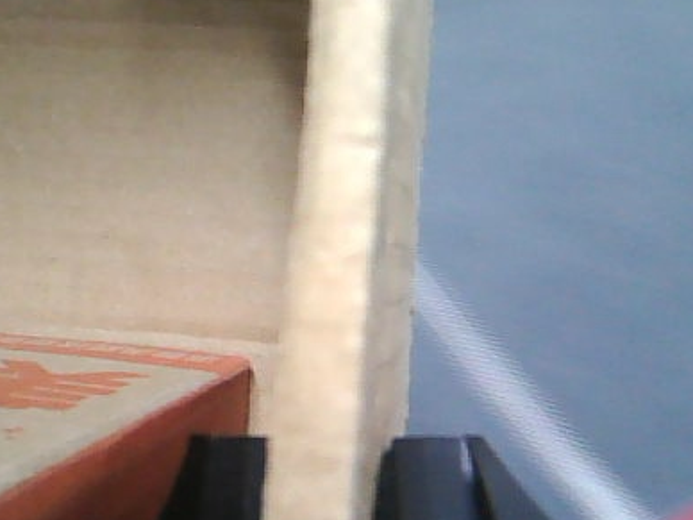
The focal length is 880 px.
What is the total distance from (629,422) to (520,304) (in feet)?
0.434

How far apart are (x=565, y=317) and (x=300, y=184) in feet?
2.099

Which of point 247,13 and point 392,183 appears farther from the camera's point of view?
point 247,13

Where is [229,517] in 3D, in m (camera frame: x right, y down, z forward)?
(-0.012, 0.026, 0.089)

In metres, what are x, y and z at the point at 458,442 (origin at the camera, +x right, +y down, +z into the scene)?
(0.013, 0.021, 0.103)

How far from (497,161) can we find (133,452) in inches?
29.91

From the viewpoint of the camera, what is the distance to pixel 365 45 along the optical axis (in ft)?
0.289

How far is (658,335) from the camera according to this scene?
0.683 m

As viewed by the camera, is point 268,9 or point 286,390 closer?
point 286,390

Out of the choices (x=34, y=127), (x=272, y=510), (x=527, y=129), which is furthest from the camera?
(x=527, y=129)

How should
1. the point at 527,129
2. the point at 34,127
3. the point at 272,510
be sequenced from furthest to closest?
the point at 527,129, the point at 34,127, the point at 272,510

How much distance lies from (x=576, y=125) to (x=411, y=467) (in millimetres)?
837

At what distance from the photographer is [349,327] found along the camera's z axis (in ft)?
0.279

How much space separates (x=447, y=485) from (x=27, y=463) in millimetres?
50

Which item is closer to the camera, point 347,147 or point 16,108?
point 347,147

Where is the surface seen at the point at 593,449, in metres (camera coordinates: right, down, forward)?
(0.170, 0.131, 0.610)

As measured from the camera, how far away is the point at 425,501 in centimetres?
9.3

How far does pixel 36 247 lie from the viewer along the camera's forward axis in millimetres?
278

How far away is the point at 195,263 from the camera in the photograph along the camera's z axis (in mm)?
278

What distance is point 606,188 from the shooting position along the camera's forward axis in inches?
32.15

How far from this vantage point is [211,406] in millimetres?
199

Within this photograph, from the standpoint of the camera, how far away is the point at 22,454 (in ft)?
0.360

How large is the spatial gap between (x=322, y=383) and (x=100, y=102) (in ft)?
0.681
